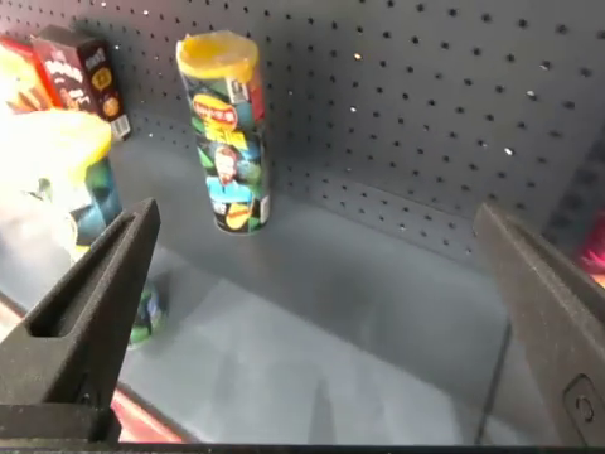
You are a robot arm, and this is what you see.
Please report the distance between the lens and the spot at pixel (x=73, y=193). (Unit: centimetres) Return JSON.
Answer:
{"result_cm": 25}
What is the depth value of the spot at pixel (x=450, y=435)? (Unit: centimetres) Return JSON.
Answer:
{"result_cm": 34}
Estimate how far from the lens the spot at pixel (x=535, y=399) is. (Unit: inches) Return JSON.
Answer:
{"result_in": 14}
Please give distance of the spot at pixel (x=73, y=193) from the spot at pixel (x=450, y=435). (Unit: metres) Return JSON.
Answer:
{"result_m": 0.34}
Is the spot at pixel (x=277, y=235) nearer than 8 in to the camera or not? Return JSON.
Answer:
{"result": false}
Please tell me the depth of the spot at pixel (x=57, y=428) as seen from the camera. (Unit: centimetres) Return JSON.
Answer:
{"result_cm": 6}
